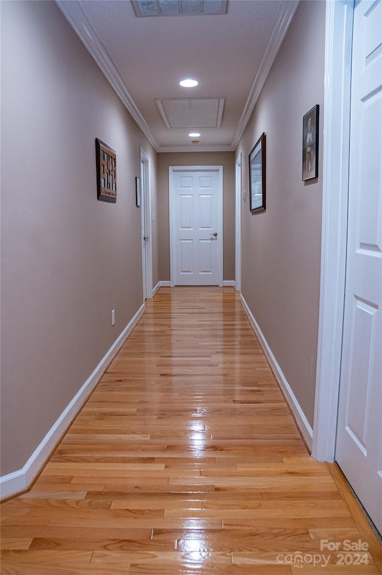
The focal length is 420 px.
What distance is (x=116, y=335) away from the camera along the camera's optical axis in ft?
12.4

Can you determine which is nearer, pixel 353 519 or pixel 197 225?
pixel 353 519

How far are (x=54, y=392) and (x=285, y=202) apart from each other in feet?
5.99

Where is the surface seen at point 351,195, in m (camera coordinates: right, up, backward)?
(0.67, 0.38, -1.72)

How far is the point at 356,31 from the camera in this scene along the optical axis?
1647 millimetres

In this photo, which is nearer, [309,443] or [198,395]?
[309,443]

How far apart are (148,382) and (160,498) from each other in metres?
1.30

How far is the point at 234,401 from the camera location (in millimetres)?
2684

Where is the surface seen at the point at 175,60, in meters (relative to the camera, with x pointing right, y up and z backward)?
(-0.12, 1.77, -3.25)

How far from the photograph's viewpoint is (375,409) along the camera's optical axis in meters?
1.52

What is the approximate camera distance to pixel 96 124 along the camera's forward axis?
3086 millimetres

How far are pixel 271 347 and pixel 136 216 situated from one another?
96.2 inches

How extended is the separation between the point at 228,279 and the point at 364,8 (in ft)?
19.5

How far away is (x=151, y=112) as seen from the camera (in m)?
4.80

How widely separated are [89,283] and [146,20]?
1710 millimetres

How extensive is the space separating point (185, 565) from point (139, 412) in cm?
120

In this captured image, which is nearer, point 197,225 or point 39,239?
point 39,239

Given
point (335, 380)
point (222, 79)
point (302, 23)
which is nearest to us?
point (335, 380)

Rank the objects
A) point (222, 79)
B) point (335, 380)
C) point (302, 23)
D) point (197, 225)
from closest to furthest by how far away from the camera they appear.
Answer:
point (335, 380) < point (302, 23) < point (222, 79) < point (197, 225)

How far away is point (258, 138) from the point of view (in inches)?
161

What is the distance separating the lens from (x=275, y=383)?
2.96 meters

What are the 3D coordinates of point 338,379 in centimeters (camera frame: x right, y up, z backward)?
(66, -41, -187)

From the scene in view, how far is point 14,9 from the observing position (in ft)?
5.62
